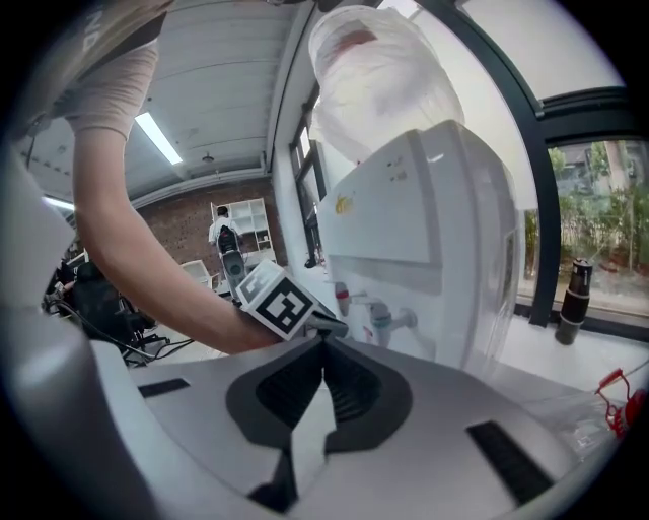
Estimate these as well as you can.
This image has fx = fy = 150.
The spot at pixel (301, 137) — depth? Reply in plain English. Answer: Close to 6.9ft.
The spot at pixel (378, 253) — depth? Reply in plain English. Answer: Close to 0.5ft.
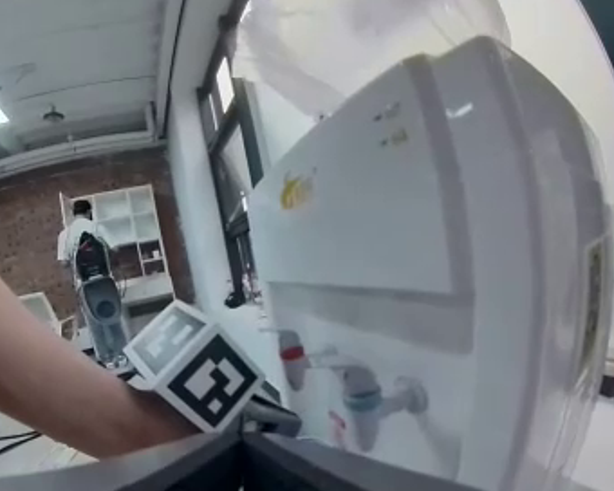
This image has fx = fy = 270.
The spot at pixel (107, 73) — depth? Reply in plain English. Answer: Close to 7.0ft.
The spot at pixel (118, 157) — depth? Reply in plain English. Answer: Close to 9.8ft.
